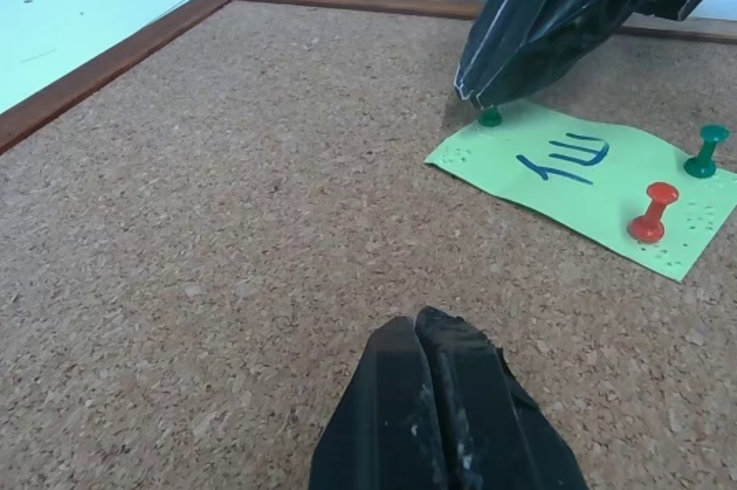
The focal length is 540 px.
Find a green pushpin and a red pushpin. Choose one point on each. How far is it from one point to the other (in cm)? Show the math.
Green pushpin: pixel (707, 152), depth: about 14.3 cm
Red pushpin: pixel (651, 210), depth: about 12.7 cm
Offset in the image plane: about 3.0 cm
Depth offset = 14.3 - 12.7 = 1.6 cm
Total distance = sqrt(offset in the image plane^2 + depth offset^2) = sqrt(3.0^2 + 1.6^2) = 3.4 cm
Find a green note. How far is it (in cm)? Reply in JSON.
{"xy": [592, 185], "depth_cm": 14.4}
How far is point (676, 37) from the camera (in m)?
0.205
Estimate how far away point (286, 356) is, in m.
0.111
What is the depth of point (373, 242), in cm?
13.3
